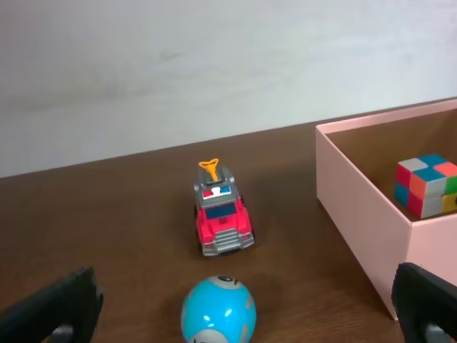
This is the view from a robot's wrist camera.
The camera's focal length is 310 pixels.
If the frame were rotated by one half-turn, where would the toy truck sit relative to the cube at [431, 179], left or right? right
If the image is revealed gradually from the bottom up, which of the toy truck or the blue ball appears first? the blue ball
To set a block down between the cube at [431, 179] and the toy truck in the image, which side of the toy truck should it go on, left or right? right
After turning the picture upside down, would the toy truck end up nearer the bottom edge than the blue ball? yes
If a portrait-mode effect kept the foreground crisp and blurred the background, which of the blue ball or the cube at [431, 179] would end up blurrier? the cube
